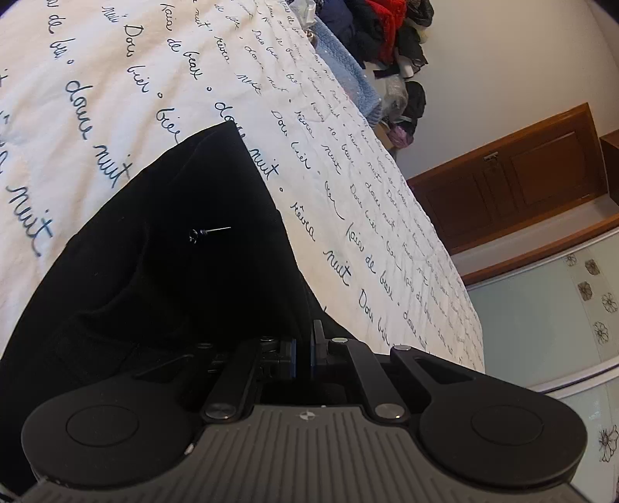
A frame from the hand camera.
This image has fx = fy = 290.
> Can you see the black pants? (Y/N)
Y
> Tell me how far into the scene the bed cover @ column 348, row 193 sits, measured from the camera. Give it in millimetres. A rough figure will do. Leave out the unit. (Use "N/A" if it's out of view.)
376
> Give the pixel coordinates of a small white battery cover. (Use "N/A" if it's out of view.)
N/A
